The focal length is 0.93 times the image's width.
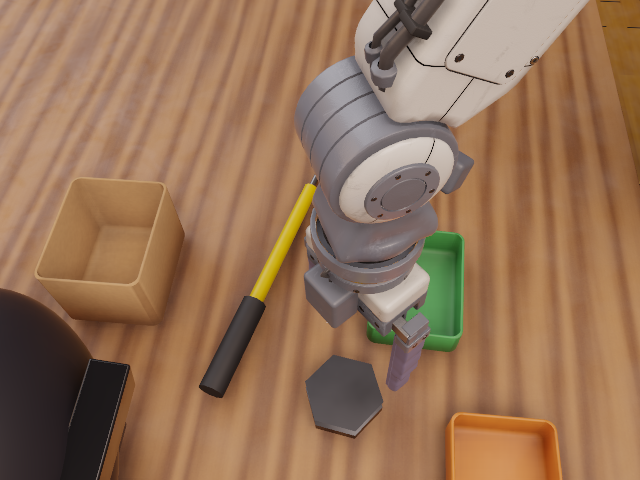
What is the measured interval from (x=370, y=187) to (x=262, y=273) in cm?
37.0

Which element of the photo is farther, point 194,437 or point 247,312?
point 247,312

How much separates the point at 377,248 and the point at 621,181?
49.8cm

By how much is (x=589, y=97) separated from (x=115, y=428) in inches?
26.90

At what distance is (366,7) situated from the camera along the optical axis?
0.88m

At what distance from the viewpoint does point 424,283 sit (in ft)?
1.22

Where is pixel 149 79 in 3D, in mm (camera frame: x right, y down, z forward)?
(-231, -218, 810)

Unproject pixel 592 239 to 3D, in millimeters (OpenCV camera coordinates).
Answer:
(300, -1, 656)

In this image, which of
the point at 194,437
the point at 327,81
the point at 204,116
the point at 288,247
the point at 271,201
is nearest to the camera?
the point at 327,81

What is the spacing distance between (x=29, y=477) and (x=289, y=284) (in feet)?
1.05

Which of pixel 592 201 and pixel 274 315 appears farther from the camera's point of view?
pixel 592 201

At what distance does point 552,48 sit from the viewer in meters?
0.82

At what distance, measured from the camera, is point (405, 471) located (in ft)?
1.74

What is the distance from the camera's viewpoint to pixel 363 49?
26.1cm

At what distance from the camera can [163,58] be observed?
0.83 meters

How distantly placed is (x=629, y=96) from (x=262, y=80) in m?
1.21

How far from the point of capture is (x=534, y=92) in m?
0.78

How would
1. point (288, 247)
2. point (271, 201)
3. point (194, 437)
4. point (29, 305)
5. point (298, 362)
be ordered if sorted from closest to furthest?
point (29, 305) < point (194, 437) < point (298, 362) < point (288, 247) < point (271, 201)

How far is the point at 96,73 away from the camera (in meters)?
0.82

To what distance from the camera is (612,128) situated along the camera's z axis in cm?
74.3

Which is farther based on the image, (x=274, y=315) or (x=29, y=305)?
(x=274, y=315)

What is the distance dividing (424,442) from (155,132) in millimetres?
491

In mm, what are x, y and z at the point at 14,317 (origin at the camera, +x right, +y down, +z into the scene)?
(-216, 55, 421)
